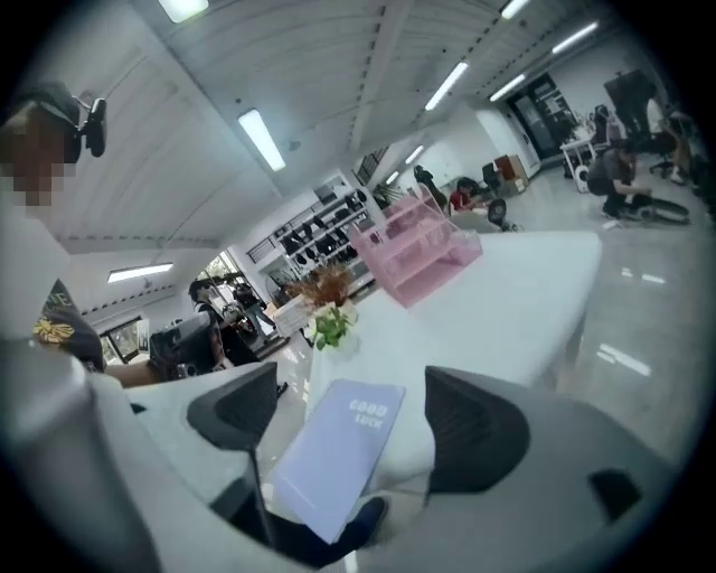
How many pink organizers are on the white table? Just one.
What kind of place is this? It looks like a bright indoor workshop or open workspace with a shiny floor, shelves and people working in the background.
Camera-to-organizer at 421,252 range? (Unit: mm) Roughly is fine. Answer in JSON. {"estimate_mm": 425}
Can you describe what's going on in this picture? A gripper with dark pads is around a lavender booklet reading "GOOD LUCK" by a white table with a pink organizer and a small plant, while people work around the room behind it.
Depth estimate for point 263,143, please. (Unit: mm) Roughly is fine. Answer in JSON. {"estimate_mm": 1403}
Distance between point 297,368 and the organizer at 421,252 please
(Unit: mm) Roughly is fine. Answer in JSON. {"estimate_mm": 2518}
